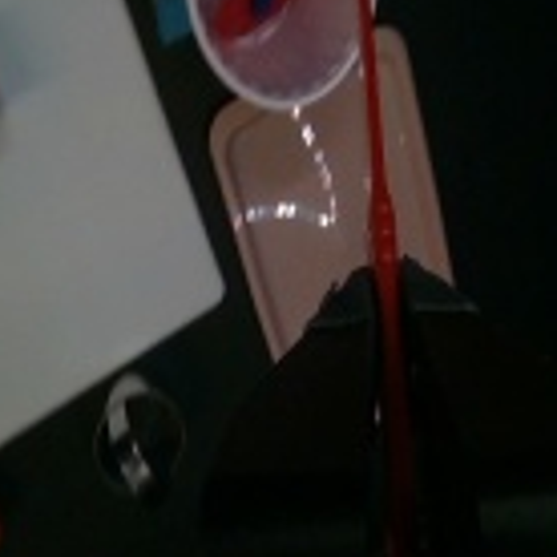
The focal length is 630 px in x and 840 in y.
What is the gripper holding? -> A thin red stick-like object
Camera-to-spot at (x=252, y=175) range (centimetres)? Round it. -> 45
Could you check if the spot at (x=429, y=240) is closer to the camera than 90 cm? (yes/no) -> yes
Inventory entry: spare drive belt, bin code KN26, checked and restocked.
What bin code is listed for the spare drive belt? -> The bin code listed for the spare drive belt is KN26.
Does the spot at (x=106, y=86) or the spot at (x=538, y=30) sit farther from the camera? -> spot at (x=538, y=30)
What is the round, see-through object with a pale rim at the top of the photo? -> It looks like a clear cup or similar container.
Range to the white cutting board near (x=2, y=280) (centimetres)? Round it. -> 42
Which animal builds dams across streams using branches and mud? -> The beaver
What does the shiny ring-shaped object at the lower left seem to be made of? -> Shiny metal or glossy plastic
